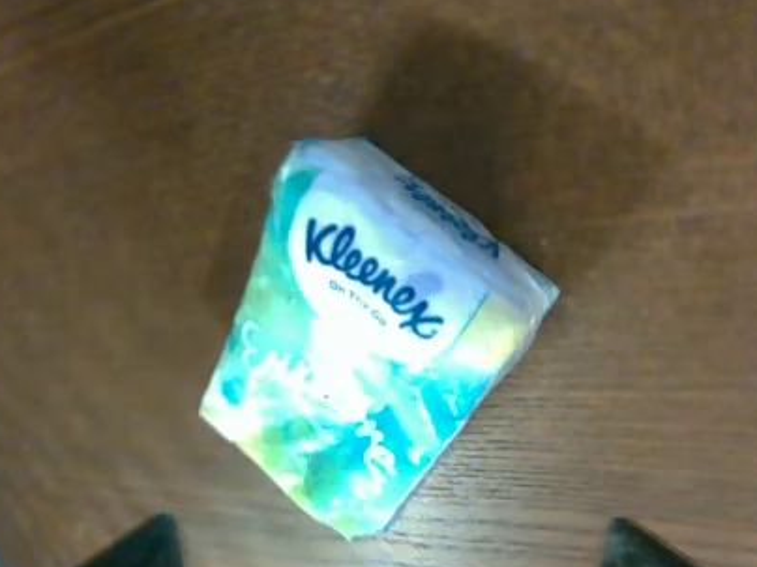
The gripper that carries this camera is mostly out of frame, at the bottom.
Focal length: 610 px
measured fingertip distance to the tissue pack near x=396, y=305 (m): 0.041
